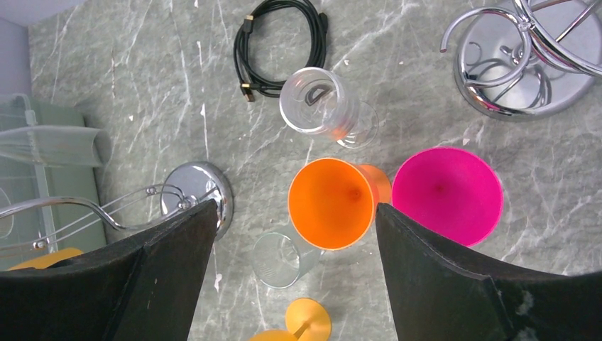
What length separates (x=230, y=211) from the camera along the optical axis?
0.515m

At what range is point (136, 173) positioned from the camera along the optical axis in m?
0.601

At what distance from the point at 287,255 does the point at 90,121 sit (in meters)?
0.541

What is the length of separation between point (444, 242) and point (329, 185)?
0.802ft

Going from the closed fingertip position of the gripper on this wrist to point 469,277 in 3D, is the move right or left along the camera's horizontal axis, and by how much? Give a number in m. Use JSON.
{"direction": "right", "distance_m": 0.040}

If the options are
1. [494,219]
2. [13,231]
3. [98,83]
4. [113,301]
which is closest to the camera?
[113,301]

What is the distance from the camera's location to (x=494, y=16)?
1.200 ft

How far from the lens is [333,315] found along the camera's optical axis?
45.5cm

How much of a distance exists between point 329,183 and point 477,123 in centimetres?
20.9

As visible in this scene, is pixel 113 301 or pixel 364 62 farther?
pixel 364 62

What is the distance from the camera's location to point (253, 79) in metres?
0.492

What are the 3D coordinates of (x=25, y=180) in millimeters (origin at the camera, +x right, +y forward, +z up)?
(-480, 519, -20)

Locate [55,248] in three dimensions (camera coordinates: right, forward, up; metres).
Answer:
(-0.432, 0.525, -0.136)

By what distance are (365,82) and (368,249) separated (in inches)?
9.34

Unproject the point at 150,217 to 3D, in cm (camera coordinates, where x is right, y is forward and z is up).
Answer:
(-29.9, 58.8, -9.3)

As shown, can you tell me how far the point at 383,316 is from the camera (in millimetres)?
428

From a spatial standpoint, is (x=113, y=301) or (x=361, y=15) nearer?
(x=113, y=301)

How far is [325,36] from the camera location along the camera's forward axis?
448 millimetres

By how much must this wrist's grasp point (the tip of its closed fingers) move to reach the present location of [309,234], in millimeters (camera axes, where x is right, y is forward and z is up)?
(8, 147, -44)

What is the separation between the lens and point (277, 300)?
1.602 feet

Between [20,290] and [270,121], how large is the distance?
0.454 meters

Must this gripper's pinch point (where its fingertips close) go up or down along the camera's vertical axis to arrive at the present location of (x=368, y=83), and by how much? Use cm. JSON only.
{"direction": "up", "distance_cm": 14.0}

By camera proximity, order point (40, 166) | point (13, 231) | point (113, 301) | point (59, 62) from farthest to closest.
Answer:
point (59, 62) > point (40, 166) > point (13, 231) > point (113, 301)

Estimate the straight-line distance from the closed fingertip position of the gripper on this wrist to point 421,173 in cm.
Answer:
16.6

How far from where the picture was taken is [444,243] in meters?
0.093

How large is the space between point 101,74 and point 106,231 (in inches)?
12.92

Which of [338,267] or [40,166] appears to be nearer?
[338,267]
